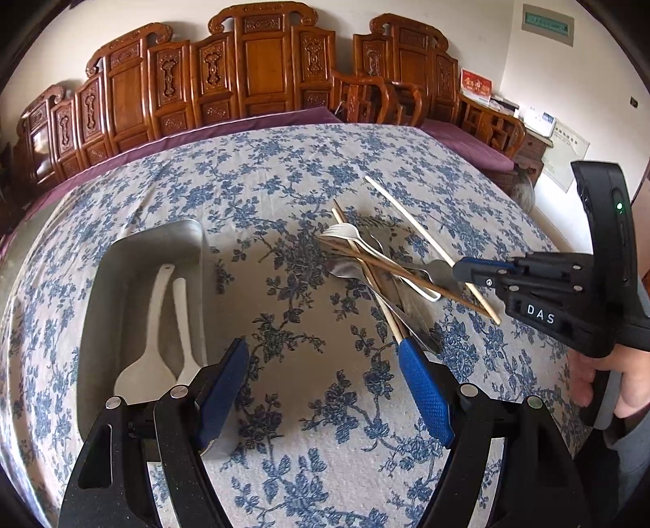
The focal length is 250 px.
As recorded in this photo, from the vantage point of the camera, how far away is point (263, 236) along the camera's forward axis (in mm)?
278

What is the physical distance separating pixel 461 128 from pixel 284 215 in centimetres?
149.1

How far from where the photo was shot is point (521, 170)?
111.7 centimetres

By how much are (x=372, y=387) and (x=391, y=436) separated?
42 millimetres

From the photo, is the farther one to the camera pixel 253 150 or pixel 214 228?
pixel 253 150

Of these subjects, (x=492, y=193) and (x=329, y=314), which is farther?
(x=492, y=193)

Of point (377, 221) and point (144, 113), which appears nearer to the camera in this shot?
point (377, 221)

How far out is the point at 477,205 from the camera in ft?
1.180

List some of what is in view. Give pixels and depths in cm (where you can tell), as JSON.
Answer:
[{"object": "blue-flowered cloth", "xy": [345, 406], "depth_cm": 16.9}, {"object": "table", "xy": [284, 171], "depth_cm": 37.9}, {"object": "metal tray", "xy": [102, 293]}]

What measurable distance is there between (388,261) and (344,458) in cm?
18.4

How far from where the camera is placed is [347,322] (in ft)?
0.706

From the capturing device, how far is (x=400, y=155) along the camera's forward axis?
45.6 centimetres

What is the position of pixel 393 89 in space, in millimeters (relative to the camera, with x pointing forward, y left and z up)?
(587, -211, 576)

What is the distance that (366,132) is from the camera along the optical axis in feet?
1.762

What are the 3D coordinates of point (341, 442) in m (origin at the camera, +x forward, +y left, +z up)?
(0.151, -0.012, -0.119)

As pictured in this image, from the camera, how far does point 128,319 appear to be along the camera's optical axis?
19.5 cm

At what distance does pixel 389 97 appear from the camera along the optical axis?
0.593 m

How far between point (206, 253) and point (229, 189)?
17.9 centimetres
